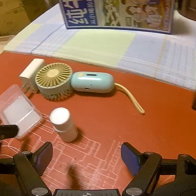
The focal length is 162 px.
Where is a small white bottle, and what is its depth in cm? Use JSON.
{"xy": [63, 125], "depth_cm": 18.5}
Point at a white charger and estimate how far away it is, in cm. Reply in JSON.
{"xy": [31, 75], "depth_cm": 25.7}
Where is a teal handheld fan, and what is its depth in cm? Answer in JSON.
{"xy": [55, 80], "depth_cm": 24.6}
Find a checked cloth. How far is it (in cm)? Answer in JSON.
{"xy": [108, 46], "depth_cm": 32.8}
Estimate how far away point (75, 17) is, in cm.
36.3
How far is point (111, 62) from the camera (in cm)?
29.7
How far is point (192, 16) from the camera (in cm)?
35.6
